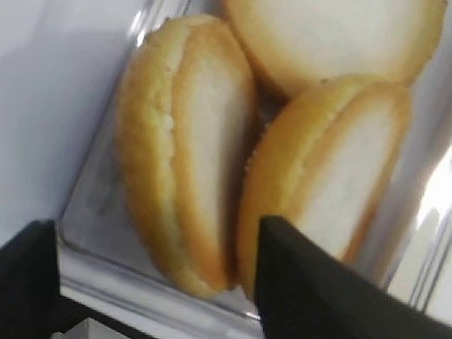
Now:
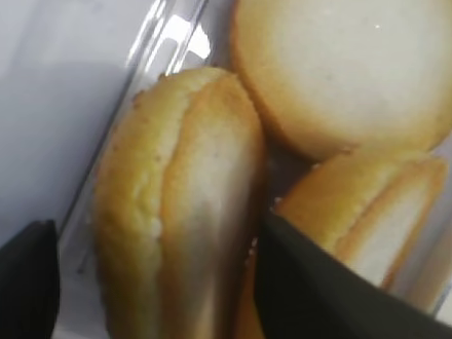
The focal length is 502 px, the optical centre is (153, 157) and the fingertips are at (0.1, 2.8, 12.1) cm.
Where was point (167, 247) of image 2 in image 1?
[178, 140]
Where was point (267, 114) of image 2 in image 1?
[257, 65]
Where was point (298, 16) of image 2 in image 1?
out of view
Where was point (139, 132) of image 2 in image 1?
[151, 52]
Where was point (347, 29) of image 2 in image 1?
out of view
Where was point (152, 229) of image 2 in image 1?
[166, 123]
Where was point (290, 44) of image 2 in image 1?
[273, 3]
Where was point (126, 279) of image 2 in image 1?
[146, 165]
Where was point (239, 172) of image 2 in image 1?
[234, 106]
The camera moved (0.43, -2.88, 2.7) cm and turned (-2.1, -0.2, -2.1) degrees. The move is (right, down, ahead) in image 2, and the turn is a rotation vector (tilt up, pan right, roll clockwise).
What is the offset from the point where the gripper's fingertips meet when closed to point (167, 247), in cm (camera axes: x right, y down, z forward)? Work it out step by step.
In image 1: (178, 140)
Lens distortion: small
With the camera's turn undone = (178, 140) rotated by (2.1, 0.2, 2.1) degrees = (181, 123)
Parallax in y = 123 - 247 = -124 px
Pixels from centre = 123 - 157 = -34 px
Depth = (focal length · move down - pixels from centre · move ahead) / parallax = (502 · (-2.88) - (-34) · 2.7) / (-124) = (-1445.76 - (-91.8)) / (-124) = -1353.96 / (-124) = 10.9 cm
Right of the camera = (x - centre x) · depth / focal length = (167 - 153) · 10.9 / 502 = 0.3 cm
Down from the camera = (y - centre y) · depth / focal length = (247 - 157) · 10.9 / 502 = 2.0 cm
Offset = (right, down, depth) - fingertips = (0.3, 2.0, 10.9) - (0.1, 2.8, 12.1) = (0.2, -0.8, -1.2) cm
If I closed now, would that point be between the fingertips? maybe
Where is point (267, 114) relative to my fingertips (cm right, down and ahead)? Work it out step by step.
In image 1: (257, 65)
Lens distortion: small
With the camera's turn undone = (257, 65) rotated by (2.1, 0.2, 2.1) degrees = (263, 50)
Parallax in y = 50 - 114 = -64 px
Pixels from centre = 50 - 157 = -107 px
Depth = (focal length · move down - pixels from centre · move ahead) / parallax = (502 · (-2.88) - (-107) · 2.7) / (-64) = (-1445.76 - (-288.9)) / (-64) = -1156.86 / (-64) = 18.1 cm
Right of the camera = (x - centre x) · depth / focal length = (267 - 153) · 18.1 / 502 = 4.1 cm
Down from the camera = (y - centre y) · depth / focal length = (114 - 157) · 18.1 / 502 = -1.6 cm
Offset = (right, down, depth) - fingertips = (4.1, -1.6, 18.1) - (0.1, 2.8, 12.1) = (4.0, -4.4, 6.0) cm
If I closed now, would that point be between the fingertips? no
